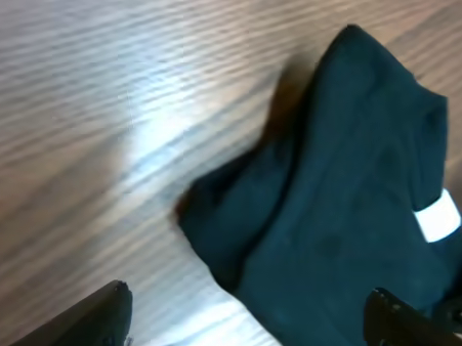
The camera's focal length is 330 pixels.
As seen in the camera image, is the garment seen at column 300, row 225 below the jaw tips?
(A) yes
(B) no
(B)
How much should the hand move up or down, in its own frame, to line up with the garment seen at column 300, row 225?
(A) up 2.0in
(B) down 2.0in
(B)
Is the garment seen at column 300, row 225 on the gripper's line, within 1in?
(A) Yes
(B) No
(B)
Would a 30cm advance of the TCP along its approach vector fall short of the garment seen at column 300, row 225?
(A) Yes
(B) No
(B)
